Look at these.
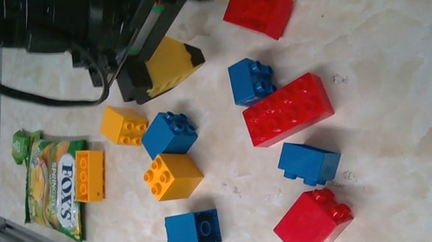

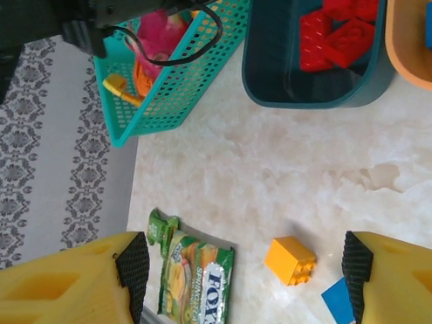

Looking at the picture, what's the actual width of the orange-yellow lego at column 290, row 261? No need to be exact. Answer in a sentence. From the image, the width of the orange-yellow lego at column 290, row 261 is estimated at 5 centimetres.
